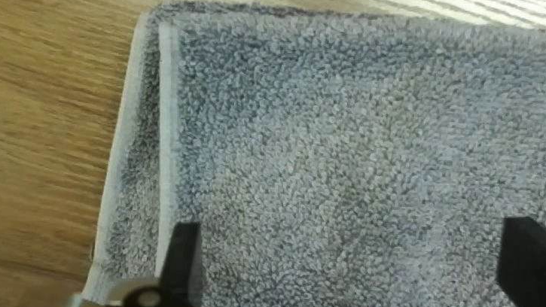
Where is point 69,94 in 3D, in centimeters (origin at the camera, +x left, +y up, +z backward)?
(8.7, 2.5, -23.5)

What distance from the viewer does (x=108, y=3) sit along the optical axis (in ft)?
0.763

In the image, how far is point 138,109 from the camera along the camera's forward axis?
223mm

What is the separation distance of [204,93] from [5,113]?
0.296ft

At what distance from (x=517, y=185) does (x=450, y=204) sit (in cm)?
2.8

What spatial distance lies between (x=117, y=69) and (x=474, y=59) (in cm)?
14.5

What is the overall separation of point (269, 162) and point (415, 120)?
0.061m

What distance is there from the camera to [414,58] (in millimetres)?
219

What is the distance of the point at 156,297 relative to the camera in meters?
0.113

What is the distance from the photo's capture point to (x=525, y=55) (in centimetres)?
22.1

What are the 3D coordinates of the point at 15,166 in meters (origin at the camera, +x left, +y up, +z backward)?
(0.112, -0.006, -0.238)

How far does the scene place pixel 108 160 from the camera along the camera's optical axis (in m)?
0.236

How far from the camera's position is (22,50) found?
235mm

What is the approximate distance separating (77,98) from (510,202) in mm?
186

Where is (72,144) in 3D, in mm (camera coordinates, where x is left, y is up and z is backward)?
(86, 4, -236)

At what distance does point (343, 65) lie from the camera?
0.718ft

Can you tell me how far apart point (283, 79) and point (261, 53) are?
0.013 m

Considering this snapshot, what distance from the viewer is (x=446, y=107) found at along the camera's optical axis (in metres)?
0.223
